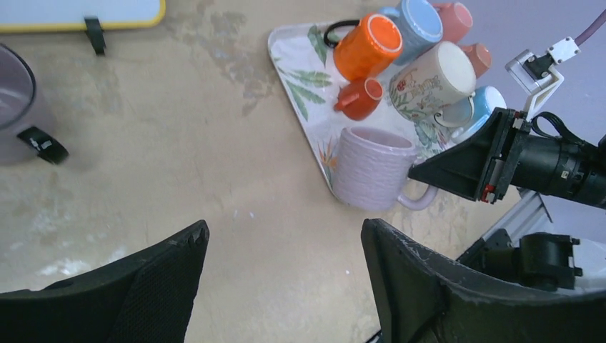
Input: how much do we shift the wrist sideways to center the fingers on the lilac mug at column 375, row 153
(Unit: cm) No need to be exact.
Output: Estimate: 9 centimeters right.
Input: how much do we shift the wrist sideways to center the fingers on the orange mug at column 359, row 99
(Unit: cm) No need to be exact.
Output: Estimate: 9 centimeters right.
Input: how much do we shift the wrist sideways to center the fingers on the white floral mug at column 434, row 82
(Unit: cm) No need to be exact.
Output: Estimate: 22 centimeters right.
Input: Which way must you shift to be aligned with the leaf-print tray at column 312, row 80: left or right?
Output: Right.
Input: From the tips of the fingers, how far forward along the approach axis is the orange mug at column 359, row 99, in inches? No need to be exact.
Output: 13 inches more.
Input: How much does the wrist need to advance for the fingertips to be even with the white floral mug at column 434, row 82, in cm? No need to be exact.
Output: About 36 centimeters.
